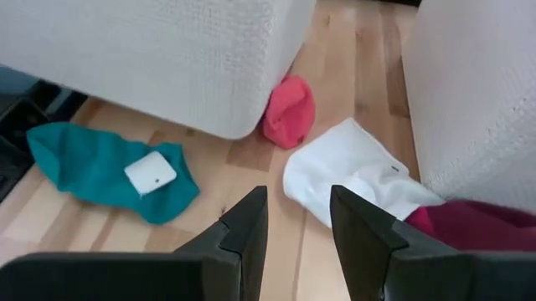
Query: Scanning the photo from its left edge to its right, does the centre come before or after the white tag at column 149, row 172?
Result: after
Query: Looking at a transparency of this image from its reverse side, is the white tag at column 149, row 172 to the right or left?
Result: right
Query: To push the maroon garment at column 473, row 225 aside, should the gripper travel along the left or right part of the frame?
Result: right
